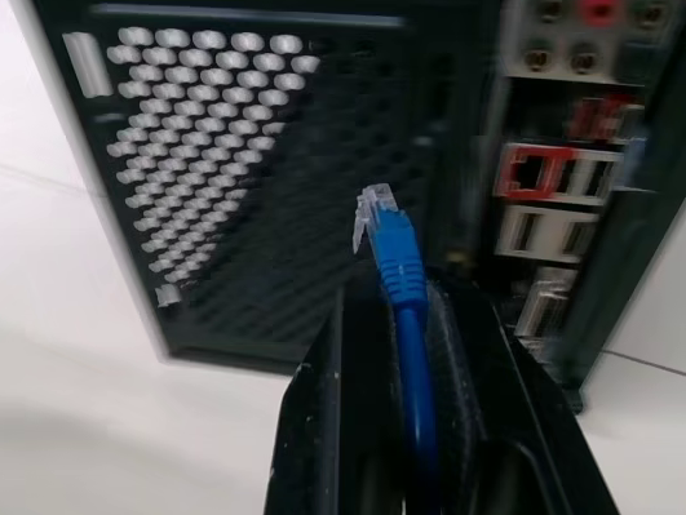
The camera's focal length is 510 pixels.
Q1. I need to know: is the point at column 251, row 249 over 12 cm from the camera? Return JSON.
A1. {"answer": true}

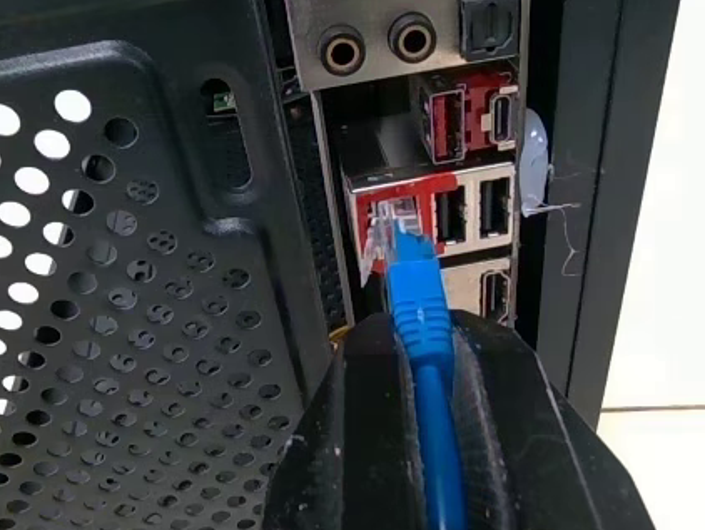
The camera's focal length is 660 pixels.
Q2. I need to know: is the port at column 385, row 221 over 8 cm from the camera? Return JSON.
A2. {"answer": true}

